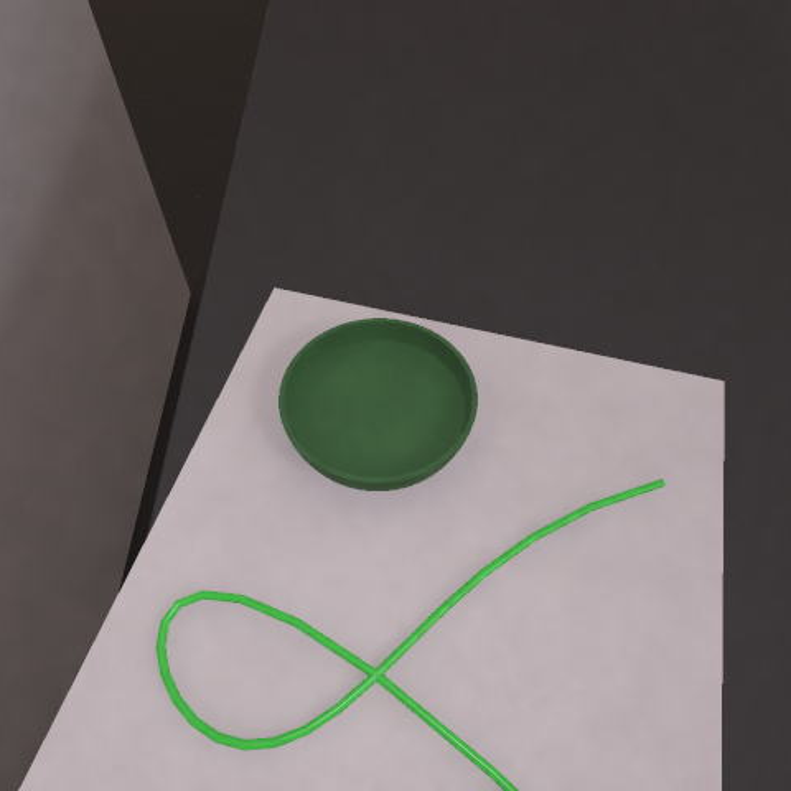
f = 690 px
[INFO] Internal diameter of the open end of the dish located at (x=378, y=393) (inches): 3.6 inches
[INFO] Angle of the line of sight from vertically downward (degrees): 35 deg
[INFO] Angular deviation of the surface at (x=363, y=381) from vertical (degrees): 90 deg
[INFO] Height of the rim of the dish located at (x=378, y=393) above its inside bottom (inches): 0.5 inches
